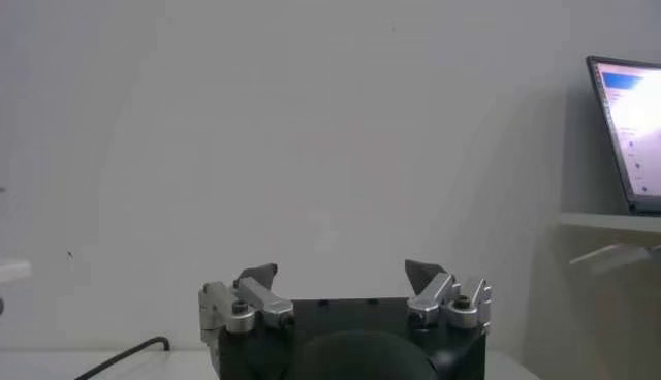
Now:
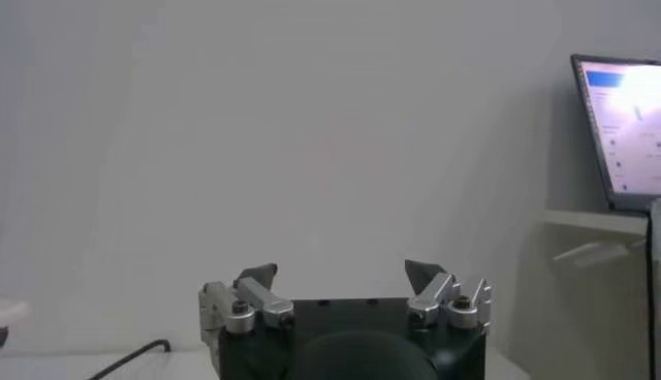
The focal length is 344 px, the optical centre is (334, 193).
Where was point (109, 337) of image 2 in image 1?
[106, 333]
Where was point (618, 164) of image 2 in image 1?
[637, 166]
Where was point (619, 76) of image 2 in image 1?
[636, 79]
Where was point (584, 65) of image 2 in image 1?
[600, 67]
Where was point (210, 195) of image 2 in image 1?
[216, 187]
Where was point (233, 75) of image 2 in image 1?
[245, 65]
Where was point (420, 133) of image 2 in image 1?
[434, 130]
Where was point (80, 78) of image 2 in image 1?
[87, 63]
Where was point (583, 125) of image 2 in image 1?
[598, 127]
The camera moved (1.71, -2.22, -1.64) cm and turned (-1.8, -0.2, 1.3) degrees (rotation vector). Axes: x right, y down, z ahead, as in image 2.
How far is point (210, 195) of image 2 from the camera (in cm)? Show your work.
Match in image 1: (216, 187)
Lens distortion: small
With the camera's turn undone = (216, 187) rotated by (1.8, 0.2, -1.3) degrees = (217, 179)
Parallax in y = 179 - 195 = -16 px
Pixels from centre = 179 - 193 = -14 px
Depth = (focal length * move down - pixels from centre * move ahead) / parallax = (344 * (-2.22) - (-14) * (-1.64)) / (-16) = (-763.68 - 22.96) / (-16) = -786.64 / (-16) = 49.2 cm
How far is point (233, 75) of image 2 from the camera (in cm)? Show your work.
Match in image 1: (245, 65)
Lens distortion: small
With the camera's turn undone = (245, 65) rotated by (1.8, 0.2, -1.3) degrees = (242, 55)
Parallax in y = 55 - 75 = -20 px
Pixels from centre = 55 - 193 = -138 px
Depth = (focal length * move down - pixels from centre * move ahead) / parallax = (344 * (-2.22) - (-138) * (-1.64)) / (-20) = (-763.68 - 226.32) / (-20) = -990 / (-20) = 49.5 cm
